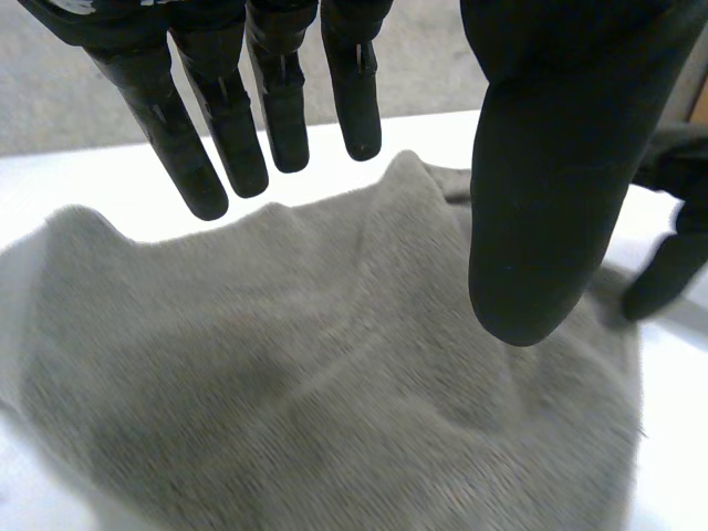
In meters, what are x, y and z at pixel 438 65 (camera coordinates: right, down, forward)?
(0.160, -0.390, 0.827)

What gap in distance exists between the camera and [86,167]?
60.2cm

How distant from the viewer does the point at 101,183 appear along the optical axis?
562 mm

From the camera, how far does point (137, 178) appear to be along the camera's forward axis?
1.892 feet

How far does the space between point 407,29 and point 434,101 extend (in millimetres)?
147

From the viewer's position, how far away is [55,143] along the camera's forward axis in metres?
0.635

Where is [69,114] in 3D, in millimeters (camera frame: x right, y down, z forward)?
(-415, -225, 625)

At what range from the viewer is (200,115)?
69.2 centimetres

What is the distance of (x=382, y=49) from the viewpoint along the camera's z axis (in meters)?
0.766

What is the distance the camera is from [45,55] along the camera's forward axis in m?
0.583

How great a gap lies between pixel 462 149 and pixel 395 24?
0.257 meters

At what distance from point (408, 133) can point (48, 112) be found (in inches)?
21.83

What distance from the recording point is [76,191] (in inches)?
21.37

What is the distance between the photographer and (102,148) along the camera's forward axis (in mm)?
658

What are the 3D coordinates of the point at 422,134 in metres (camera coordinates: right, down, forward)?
(0.118, -0.238, 0.766)
